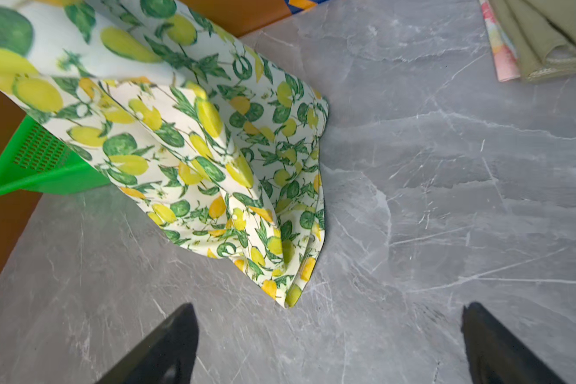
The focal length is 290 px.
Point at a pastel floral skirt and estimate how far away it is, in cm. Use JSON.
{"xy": [196, 124], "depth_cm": 17.4}
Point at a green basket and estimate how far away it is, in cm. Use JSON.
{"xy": [60, 175], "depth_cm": 43.4}
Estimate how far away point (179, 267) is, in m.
0.361
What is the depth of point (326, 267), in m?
0.281
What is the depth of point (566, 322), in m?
0.195
